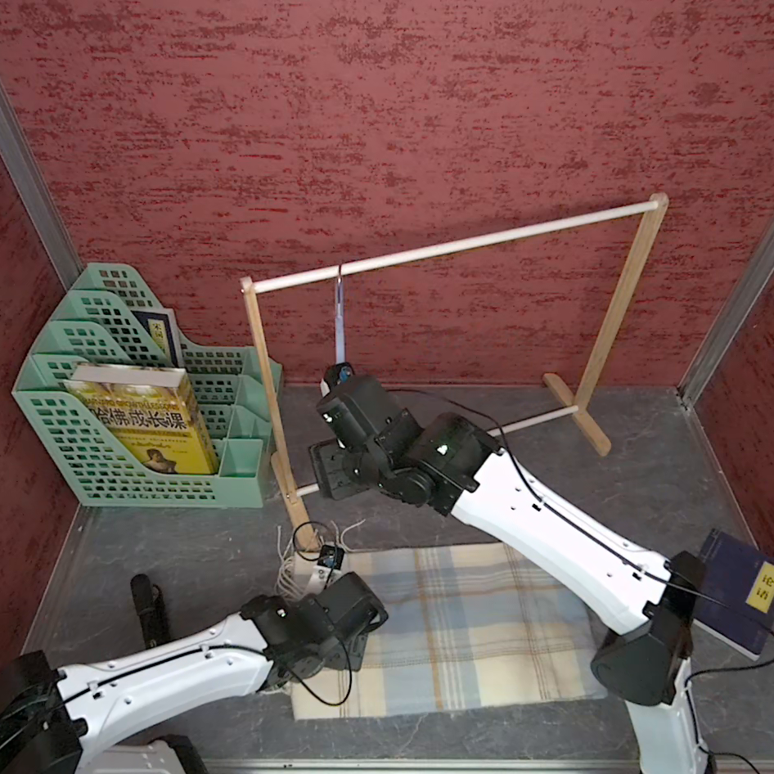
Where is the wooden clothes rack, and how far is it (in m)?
(584, 411), 1.179 m
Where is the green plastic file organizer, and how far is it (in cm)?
(126, 411), 89.6 cm
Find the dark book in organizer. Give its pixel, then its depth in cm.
(160, 325), 110.4 cm
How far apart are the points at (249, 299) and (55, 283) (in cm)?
52.7
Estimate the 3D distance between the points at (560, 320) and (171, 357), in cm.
75.4
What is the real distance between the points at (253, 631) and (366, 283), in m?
0.698
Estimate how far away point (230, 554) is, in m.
0.991
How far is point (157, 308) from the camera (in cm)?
110.6
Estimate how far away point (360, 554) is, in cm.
97.3
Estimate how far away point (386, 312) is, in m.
1.119
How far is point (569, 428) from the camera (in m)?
1.173
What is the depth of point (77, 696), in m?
0.445
